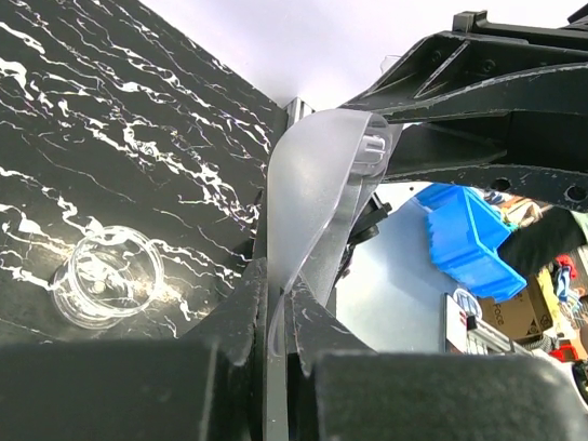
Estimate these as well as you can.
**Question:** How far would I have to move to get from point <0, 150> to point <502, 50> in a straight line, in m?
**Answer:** 0.438 m

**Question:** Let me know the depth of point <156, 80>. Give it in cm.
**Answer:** 59.2 cm

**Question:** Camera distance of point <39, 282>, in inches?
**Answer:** 14.9 in

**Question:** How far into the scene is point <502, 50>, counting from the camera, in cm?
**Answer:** 20.1 cm

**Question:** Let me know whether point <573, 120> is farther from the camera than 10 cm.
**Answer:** yes

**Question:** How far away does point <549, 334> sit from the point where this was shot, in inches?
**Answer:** 92.3 in

